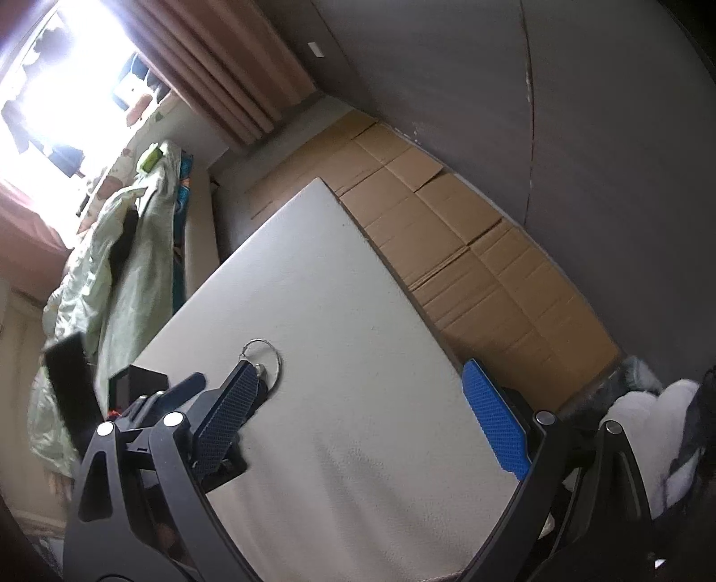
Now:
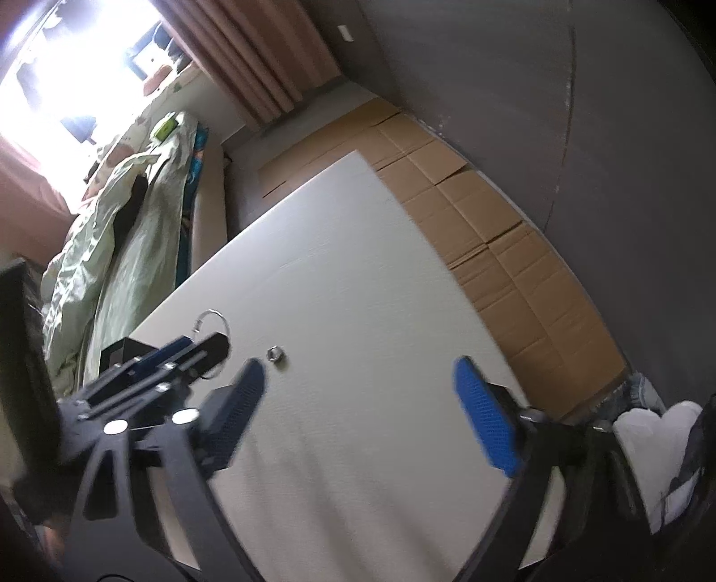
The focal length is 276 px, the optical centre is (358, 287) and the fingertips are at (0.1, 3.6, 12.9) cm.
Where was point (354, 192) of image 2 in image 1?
[317, 219]
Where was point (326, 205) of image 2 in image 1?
[296, 232]
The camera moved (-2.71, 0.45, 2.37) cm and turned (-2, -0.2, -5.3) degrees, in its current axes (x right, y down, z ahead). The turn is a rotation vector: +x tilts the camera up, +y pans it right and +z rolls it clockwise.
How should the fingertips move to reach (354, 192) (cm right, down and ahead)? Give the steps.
Match in image 1: (317, 219)
Lens distortion: small
With the camera's turn undone = (317, 219) rotated by (2, 0.2, 5.3) degrees = (325, 205)
Disparity in x = 325 - 354 = -29 px
Pixels from centre = 325 - 358 = -33 px
Depth = (focal length · move right - pixels from centre · move ahead) / disparity = (276 · (-2.71) - (-33) · 2.37) / (-29) = (-747.96 - (-78.21)) / (-29) = -669.75 / (-29) = 23.1 cm
Right of the camera ≈ -0.3 cm
Down from the camera ≈ -8.3 cm
From the fingertips = (right, down, depth) - fingertips = (-0.3, -8.3, 23.1) - (0.1, 3.6, 12.9) = (-0.4, -11.9, 10.2) cm
Between the fingers? no
